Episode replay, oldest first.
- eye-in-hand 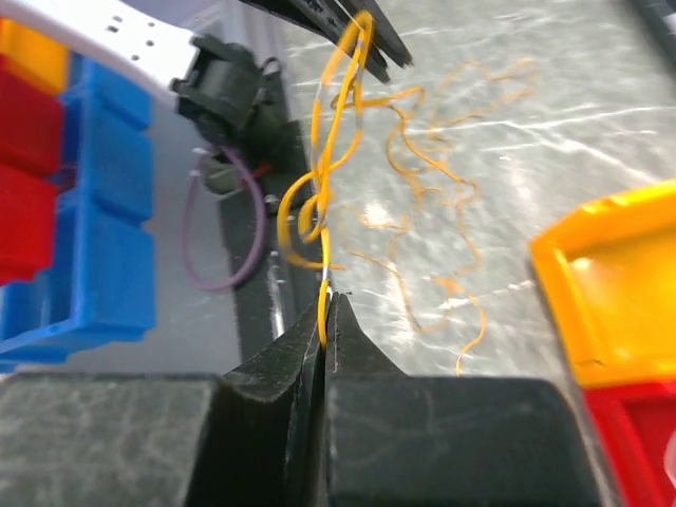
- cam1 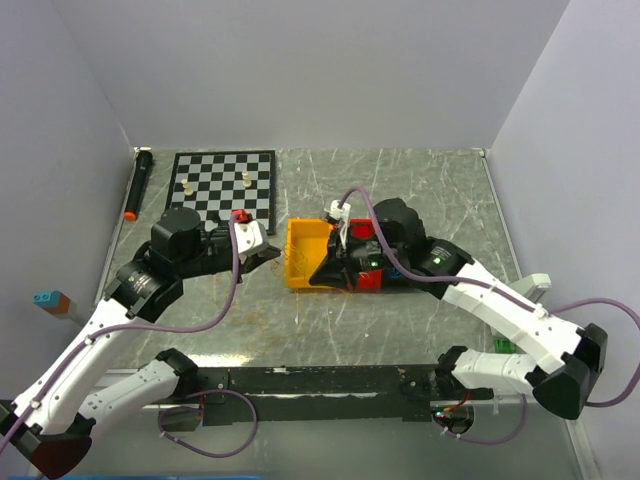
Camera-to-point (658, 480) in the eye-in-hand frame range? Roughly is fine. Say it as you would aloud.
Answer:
Twenty-eight centimetres.
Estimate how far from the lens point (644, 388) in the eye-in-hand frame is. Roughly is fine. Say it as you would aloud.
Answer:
Twenty-six centimetres.
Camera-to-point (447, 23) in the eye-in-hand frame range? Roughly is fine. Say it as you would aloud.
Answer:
Forty-seven centimetres.
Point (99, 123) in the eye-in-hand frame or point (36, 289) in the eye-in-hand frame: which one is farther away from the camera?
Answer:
Point (36, 289) in the eye-in-hand frame.
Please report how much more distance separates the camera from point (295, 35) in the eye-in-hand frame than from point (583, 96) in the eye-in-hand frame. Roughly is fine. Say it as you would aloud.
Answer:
Seventeen centimetres.
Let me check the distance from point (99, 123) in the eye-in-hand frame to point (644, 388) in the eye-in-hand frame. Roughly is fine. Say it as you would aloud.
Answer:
Sixty-one centimetres.
